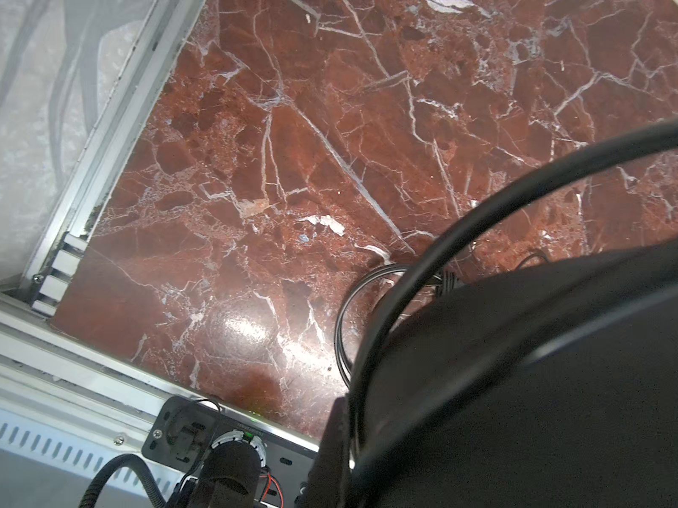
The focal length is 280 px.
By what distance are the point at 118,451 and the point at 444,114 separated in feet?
1.724

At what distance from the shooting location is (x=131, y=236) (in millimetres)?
330

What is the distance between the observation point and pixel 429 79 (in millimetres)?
337

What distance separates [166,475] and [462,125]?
51.2 cm

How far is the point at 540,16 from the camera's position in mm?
339

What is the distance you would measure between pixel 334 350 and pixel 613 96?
1.599 ft

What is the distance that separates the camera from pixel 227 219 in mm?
336

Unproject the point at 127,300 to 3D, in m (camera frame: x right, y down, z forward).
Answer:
(-0.232, 0.049, 0.336)

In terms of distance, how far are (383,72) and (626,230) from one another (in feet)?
1.307

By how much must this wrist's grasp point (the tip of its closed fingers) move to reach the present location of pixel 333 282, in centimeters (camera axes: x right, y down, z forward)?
(-1.2, -1.8, 25.7)

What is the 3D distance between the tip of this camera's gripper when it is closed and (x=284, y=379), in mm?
289

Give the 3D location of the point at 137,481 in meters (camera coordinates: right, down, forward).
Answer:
(-0.225, 0.240, 0.341)

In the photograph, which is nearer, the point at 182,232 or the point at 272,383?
the point at 182,232

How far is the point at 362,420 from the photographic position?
0.257ft

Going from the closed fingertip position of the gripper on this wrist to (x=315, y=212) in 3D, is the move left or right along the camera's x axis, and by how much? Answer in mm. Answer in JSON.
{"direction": "left", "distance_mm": 32}

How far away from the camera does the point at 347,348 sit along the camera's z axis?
1.177 ft

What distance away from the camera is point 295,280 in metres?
0.348

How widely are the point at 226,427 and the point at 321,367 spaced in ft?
0.411

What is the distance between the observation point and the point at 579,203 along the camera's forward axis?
0.366m

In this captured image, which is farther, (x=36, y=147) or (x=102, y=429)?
(x=102, y=429)

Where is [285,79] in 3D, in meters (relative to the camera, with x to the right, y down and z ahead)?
(-0.059, -0.184, 0.326)

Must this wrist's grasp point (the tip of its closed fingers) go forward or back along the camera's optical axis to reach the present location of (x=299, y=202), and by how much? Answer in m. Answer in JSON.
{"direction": "forward", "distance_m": 0.246}

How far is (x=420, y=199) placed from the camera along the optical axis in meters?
0.350

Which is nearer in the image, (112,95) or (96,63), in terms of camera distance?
(96,63)

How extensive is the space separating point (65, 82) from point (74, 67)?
17mm
